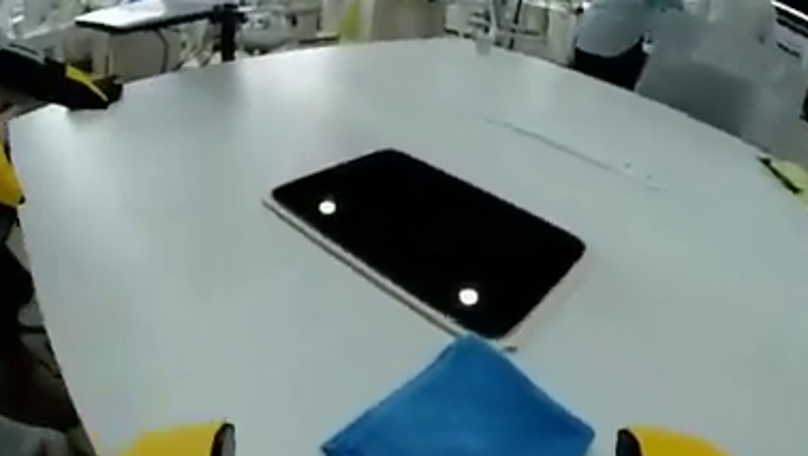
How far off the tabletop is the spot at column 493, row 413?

1.5 cm

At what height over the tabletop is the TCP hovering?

8.4 cm

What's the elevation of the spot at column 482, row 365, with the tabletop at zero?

1.7 cm

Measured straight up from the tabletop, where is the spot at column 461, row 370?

1.6 cm

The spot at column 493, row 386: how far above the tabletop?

1.6 cm

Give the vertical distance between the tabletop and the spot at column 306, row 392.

0.0 cm

